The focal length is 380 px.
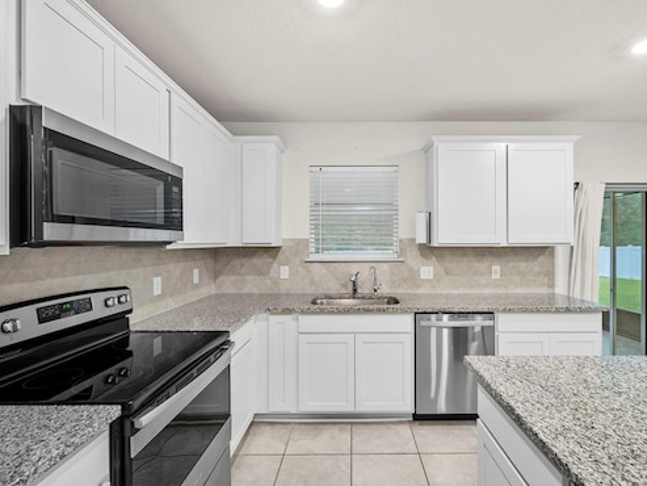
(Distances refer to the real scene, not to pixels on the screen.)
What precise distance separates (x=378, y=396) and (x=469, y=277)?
4.56 feet

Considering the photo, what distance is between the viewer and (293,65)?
2465 mm

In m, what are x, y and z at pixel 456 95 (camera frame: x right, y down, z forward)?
(1.03, -1.14, 2.90)

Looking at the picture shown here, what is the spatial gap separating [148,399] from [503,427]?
3.73ft

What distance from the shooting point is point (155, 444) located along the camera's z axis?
1297 millimetres

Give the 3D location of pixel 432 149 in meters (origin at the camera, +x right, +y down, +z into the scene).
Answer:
(0.96, -0.82, 3.28)

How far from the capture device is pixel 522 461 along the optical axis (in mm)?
1016

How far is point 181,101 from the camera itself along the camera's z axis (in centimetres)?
235

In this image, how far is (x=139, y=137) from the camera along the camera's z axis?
1895 millimetres

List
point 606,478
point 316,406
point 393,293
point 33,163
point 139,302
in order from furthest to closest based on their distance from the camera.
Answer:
point 393,293 > point 316,406 > point 139,302 > point 33,163 > point 606,478

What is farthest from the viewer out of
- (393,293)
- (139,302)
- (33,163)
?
(393,293)

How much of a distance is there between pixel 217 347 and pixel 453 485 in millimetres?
1567

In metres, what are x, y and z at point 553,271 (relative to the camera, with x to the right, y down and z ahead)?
(2.15, 0.26, 3.39)

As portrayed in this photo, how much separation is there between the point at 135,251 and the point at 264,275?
4.39 feet

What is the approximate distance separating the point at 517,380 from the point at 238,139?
111 inches

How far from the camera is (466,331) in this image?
2809 millimetres

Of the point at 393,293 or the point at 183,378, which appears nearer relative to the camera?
the point at 183,378

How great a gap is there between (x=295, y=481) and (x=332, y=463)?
0.27 m

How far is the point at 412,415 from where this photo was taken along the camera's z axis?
2900 millimetres

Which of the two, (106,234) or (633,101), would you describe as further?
(633,101)

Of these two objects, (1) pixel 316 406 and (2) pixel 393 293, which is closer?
(1) pixel 316 406

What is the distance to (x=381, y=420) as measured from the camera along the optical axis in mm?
2931

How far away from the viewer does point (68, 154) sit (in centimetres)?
132
